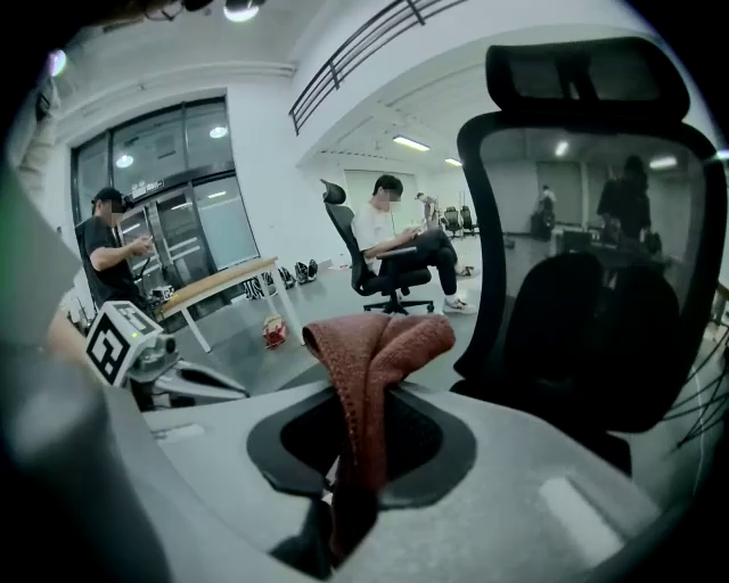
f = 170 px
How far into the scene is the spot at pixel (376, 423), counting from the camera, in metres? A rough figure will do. Somewhere near 0.08 m.
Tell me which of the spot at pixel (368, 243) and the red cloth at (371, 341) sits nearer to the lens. That's the red cloth at (371, 341).
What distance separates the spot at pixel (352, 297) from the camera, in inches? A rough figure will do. That's 81 in.
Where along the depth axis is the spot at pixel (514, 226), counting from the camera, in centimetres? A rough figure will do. That's 22 cm.
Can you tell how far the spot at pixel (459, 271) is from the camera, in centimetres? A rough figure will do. Around 131 cm.
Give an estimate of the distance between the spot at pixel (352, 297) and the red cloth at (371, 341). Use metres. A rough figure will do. About 1.98 m apart.
